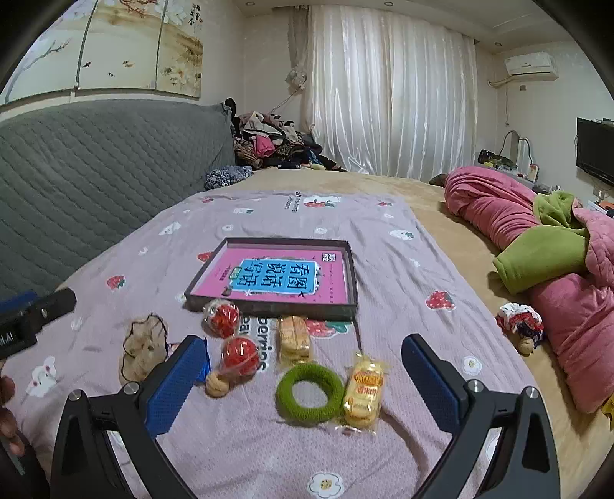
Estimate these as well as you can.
* **foreground pick, the surface at (x=212, y=95) vs the surface at (x=269, y=316):** surface at (x=269, y=316)
* **foreground pick, the surface at (x=475, y=237) vs the surface at (x=355, y=163):** surface at (x=475, y=237)
* **foreground pick, the surface at (x=306, y=261) vs the surface at (x=380, y=336):** surface at (x=380, y=336)
* **the surface at (x=506, y=262) camera distance (centimeters):** 40.6
* **d(the surface at (x=380, y=336), the surface at (x=306, y=261)) (centimeters):** 25.6
